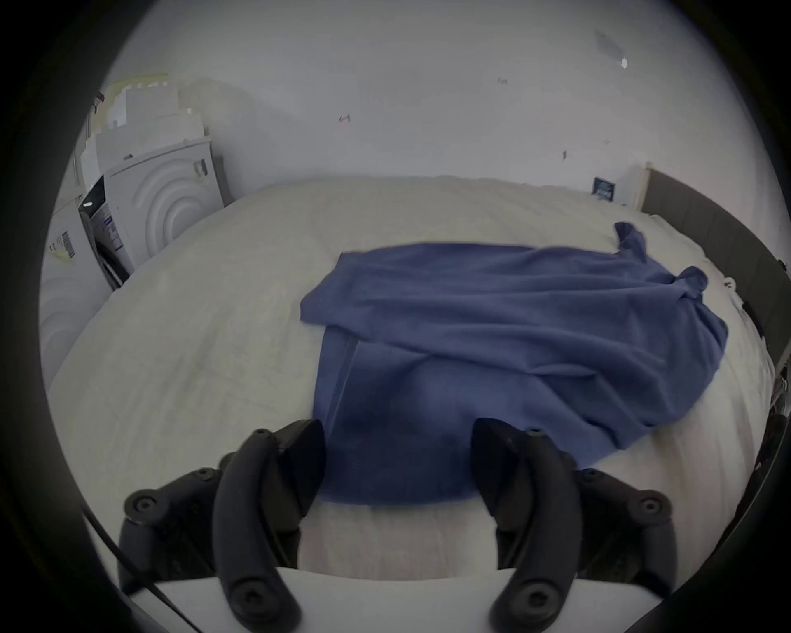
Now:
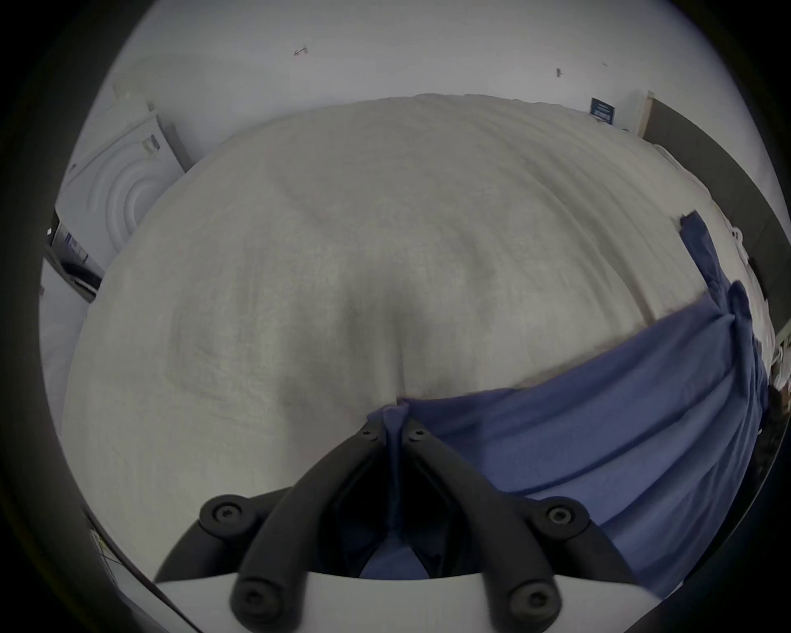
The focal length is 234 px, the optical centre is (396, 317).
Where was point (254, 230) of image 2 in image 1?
[294, 270]
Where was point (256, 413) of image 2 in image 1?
[276, 399]
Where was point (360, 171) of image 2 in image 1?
[384, 240]
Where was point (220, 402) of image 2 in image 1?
[244, 387]
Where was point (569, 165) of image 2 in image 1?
[559, 243]
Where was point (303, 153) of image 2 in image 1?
[338, 216]
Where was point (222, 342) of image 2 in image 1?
[255, 345]
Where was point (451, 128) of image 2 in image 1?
[462, 211]
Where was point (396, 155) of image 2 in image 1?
[414, 231]
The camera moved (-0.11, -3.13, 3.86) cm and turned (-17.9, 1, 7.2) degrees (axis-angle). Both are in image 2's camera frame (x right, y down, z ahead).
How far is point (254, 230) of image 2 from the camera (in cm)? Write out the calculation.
In image 1: (294, 270)
Lens distortion: too large to triangulate
Depth ~ 17.6 cm
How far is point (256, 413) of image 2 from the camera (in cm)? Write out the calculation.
In image 1: (276, 399)
Lens distortion: too large to triangulate
Depth ~ 10.2 cm
